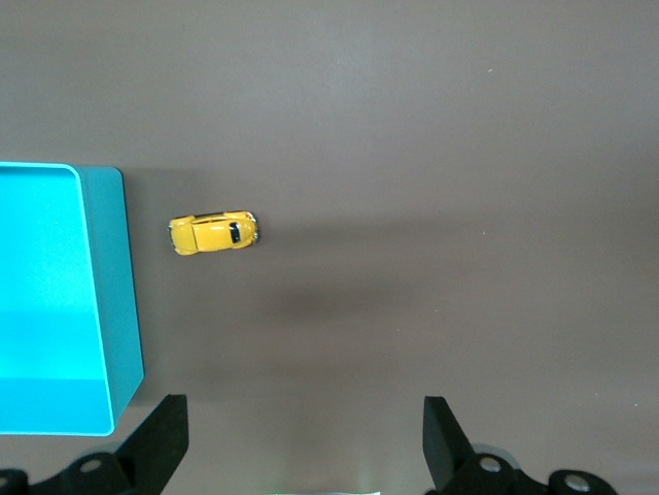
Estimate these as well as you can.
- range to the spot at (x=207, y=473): 62.5 centimeters
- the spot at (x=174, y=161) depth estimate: 49.3 centimeters
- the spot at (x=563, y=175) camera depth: 49.9 centimeters
